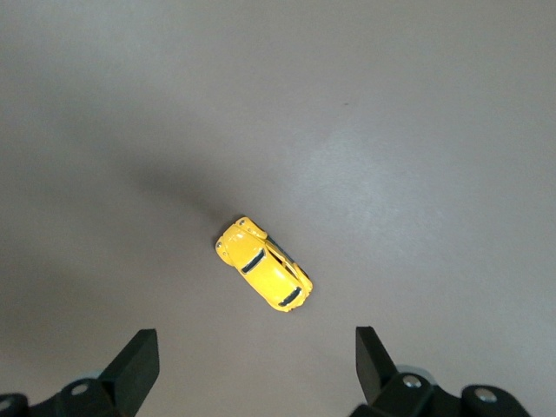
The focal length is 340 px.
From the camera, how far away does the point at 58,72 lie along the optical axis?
1.007 ft

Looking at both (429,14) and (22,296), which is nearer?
(429,14)

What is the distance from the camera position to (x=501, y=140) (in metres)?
0.326

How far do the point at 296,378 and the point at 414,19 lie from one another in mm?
374

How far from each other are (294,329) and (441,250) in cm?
17.0

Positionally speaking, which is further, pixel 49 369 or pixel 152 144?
pixel 49 369

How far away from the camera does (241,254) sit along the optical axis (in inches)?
11.79

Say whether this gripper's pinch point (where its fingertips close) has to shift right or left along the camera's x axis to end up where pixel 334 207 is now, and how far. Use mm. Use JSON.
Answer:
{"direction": "right", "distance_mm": 65}

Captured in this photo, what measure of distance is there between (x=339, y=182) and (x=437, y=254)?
12.5 centimetres

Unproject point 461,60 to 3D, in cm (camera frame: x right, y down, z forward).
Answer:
(17.2, -14.2, 31.6)

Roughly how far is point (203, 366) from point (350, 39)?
35.5 centimetres

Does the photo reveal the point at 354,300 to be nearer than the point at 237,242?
No

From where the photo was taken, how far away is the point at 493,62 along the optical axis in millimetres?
316

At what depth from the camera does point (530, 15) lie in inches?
12.29

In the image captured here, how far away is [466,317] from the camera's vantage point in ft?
1.147

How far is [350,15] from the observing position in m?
0.308

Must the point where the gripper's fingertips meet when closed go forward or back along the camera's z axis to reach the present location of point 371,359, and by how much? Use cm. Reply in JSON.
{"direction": "back", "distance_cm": 4.1}

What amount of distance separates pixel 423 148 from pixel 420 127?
21 millimetres

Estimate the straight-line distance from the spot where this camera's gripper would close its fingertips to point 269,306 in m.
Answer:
0.183

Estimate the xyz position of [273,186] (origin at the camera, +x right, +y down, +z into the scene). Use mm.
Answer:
(-7, -23, 326)

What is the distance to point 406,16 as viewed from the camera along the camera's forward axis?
1.013 ft

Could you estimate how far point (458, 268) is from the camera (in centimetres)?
34.3

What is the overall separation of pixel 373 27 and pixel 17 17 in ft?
1.058

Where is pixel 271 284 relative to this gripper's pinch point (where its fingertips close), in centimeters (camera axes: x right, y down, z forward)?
(0.3, 0.7, 13.5)

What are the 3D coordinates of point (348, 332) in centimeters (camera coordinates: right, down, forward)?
(7.1, 12.7, 34.8)
